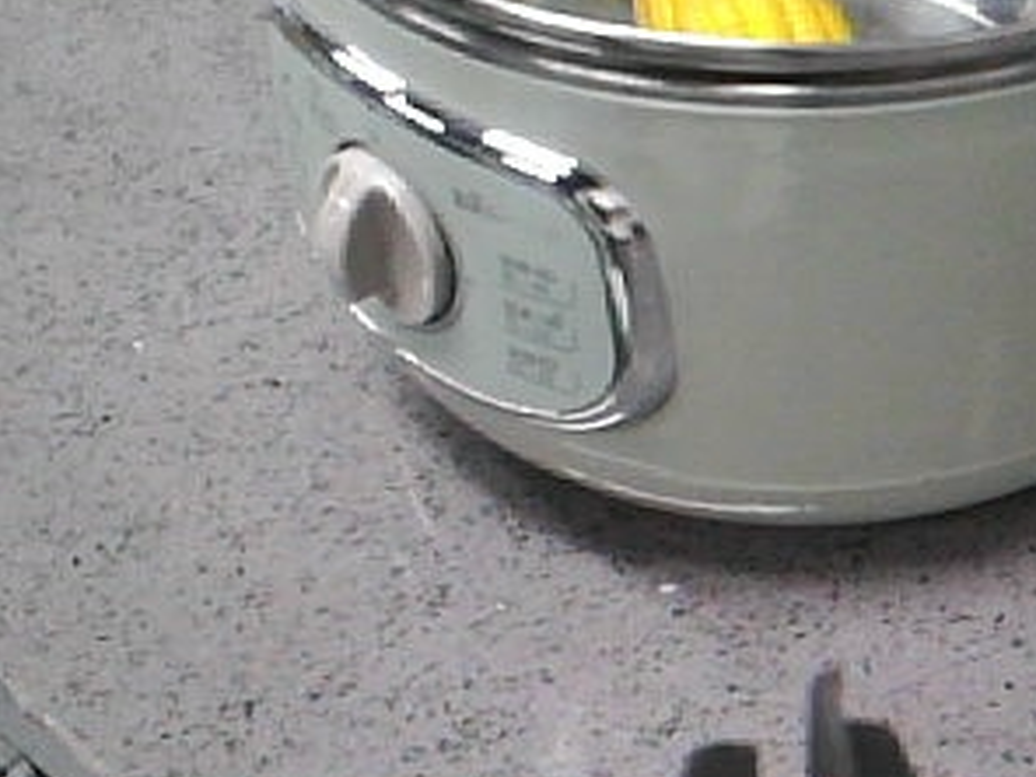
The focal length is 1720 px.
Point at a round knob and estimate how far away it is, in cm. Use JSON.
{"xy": [376, 236], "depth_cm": 35.5}
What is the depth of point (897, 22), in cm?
46.7
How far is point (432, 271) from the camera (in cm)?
34.6
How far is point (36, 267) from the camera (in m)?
0.483
